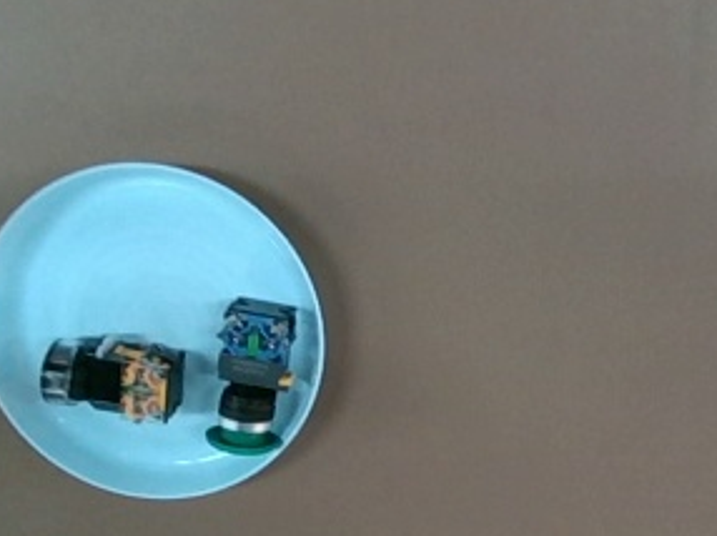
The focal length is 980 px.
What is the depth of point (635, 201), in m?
0.517
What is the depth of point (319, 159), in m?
0.513
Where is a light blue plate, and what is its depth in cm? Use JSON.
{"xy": [129, 249], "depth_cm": 52.3}
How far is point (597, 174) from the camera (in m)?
0.513
